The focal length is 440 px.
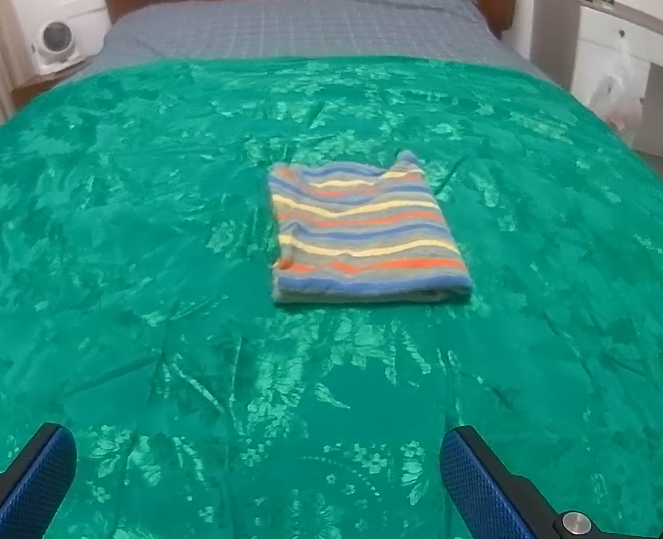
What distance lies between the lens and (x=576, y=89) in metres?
1.533

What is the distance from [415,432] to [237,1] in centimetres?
174.6

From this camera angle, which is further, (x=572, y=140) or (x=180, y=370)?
(x=572, y=140)

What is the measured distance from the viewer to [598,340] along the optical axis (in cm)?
36.5

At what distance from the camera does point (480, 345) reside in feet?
1.182

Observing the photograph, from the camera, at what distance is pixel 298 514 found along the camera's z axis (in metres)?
0.254

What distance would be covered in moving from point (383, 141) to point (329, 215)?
0.807 ft

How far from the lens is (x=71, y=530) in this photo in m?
0.227

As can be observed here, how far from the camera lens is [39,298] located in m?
0.387

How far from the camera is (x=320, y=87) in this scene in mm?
878

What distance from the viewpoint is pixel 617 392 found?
321 millimetres

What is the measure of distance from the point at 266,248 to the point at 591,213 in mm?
448

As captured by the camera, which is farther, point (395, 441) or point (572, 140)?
point (572, 140)

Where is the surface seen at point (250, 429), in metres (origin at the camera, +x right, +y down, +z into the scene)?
(-0.057, 0.116, 0.298)

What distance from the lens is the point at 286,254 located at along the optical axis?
1.314ft

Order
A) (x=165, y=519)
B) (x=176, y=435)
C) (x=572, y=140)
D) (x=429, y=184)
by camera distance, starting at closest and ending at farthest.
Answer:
(x=165, y=519) < (x=176, y=435) < (x=429, y=184) < (x=572, y=140)

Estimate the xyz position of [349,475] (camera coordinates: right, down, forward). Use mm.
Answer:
(16, 140, 275)

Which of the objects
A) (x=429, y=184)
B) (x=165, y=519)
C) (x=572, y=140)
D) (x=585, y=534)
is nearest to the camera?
(x=585, y=534)

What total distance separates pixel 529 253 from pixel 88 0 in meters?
2.265

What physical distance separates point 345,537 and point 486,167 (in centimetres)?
52.9

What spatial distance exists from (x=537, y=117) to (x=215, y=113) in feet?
2.106

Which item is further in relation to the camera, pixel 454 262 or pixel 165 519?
pixel 454 262

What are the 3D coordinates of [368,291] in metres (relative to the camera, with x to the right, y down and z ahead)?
(0.033, 0.019, 0.387)
